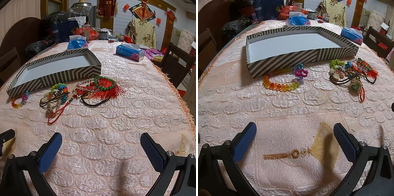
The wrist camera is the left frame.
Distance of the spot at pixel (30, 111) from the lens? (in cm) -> 18.4 cm
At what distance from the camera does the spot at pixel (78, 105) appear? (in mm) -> 198 mm
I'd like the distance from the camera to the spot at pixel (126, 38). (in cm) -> 157.0 cm
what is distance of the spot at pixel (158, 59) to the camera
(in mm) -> 1619 mm
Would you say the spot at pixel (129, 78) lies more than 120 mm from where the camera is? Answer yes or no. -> Yes
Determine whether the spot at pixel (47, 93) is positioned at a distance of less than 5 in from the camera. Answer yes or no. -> No
